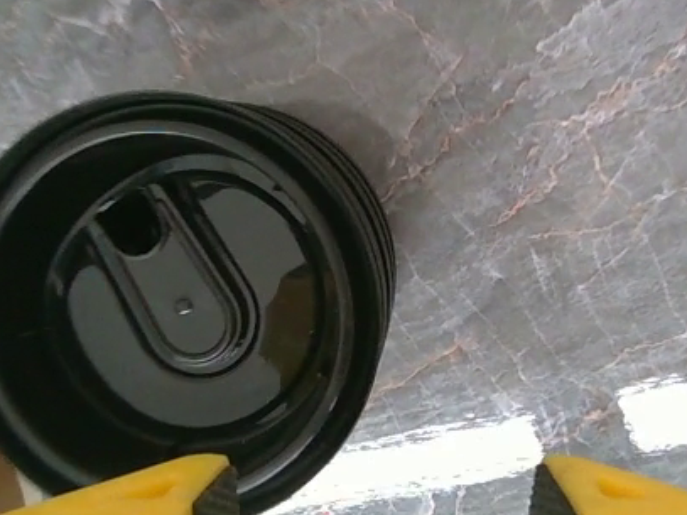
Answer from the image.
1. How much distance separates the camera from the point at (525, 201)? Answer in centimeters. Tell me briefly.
In camera coordinates, the point at (525, 201) has a depth of 18.1 cm.
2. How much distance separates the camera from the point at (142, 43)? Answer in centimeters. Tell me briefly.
In camera coordinates, the point at (142, 43) has a depth of 19.5 cm.
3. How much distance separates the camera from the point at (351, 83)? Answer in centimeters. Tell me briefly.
In camera coordinates, the point at (351, 83) has a depth of 18.5 cm.
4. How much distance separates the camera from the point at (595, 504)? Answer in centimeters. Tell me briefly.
In camera coordinates, the point at (595, 504) has a depth of 7.3 cm.
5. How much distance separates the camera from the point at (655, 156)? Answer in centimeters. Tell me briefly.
In camera coordinates, the point at (655, 156) has a depth of 17.2 cm.
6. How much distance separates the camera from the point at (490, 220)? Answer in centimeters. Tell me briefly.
In camera coordinates, the point at (490, 220) has a depth of 18.5 cm.
